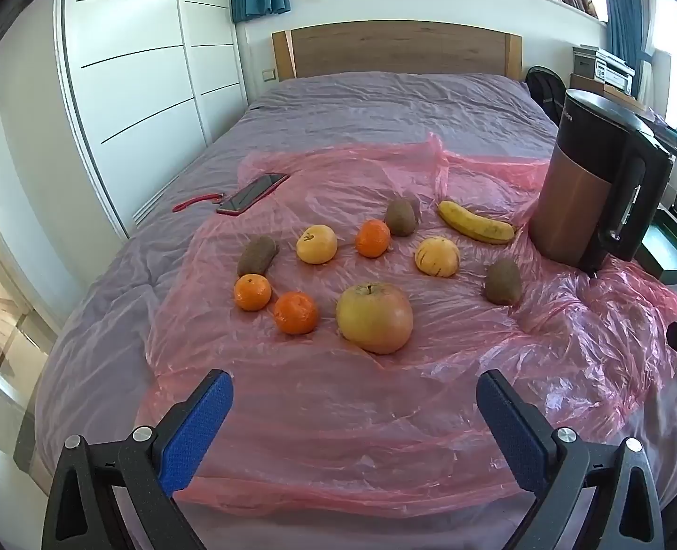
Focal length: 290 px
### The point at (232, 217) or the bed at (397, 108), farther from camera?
bed at (397, 108)

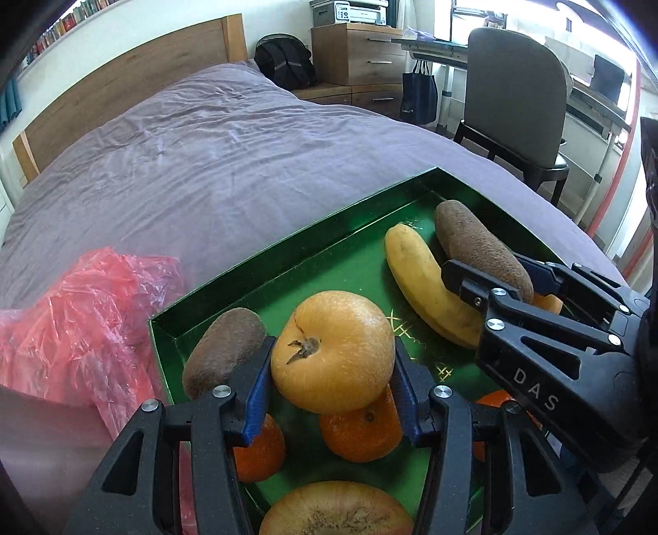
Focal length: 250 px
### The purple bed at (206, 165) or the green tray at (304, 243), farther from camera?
purple bed

